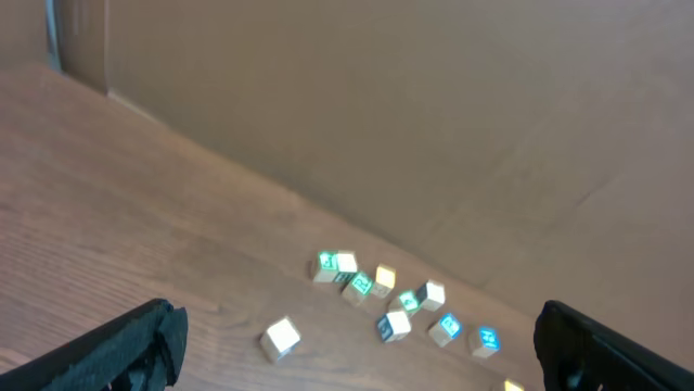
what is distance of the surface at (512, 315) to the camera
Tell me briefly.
The camera sees the surface at (512, 315) at a depth of 25.6in.
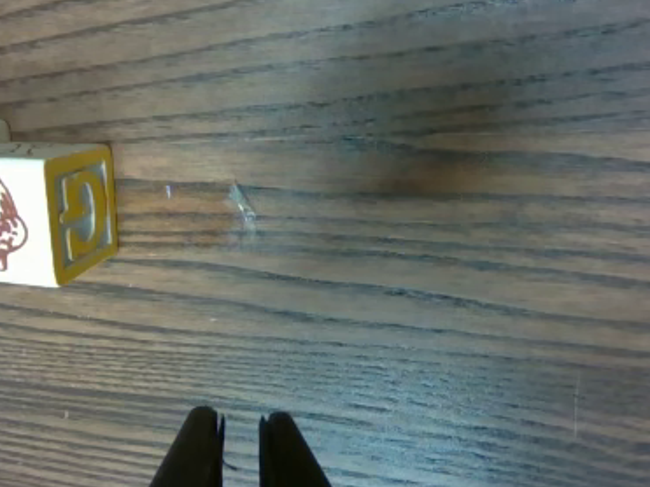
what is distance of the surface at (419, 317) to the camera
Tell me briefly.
The camera sees the surface at (419, 317) at a depth of 5.7in.
